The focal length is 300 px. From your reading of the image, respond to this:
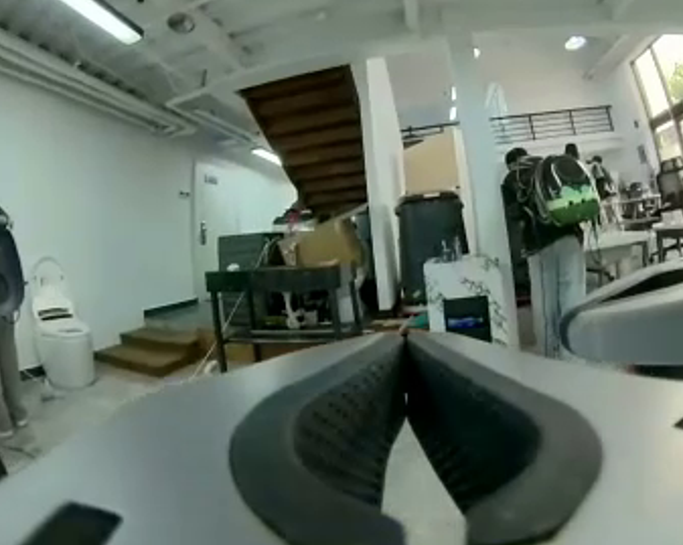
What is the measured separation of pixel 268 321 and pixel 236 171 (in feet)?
10.866

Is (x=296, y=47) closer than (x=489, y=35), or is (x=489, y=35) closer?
(x=489, y=35)

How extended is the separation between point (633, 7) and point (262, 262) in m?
4.131

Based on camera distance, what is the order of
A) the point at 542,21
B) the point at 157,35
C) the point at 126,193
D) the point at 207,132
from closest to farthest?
the point at 542,21
the point at 157,35
the point at 126,193
the point at 207,132

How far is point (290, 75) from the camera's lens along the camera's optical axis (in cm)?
254.4

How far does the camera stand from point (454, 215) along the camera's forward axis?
7.707 feet

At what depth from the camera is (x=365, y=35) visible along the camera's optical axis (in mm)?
2018

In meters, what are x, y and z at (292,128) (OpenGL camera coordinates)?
(-0.615, 1.629, -3.288)

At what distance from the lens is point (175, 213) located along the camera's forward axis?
3796 mm

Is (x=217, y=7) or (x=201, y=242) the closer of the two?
(x=217, y=7)

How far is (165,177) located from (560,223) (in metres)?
4.167

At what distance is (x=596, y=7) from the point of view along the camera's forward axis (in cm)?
137.9

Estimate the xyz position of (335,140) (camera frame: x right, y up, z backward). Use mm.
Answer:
(-111, 1544, -3401)

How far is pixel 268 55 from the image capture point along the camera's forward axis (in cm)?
233.6

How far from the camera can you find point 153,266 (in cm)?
350.9

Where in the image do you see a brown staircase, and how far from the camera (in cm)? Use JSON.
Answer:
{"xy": [305, 118], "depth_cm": 318.1}

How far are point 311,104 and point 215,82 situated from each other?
1017mm

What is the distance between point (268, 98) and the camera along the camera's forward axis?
2.999m
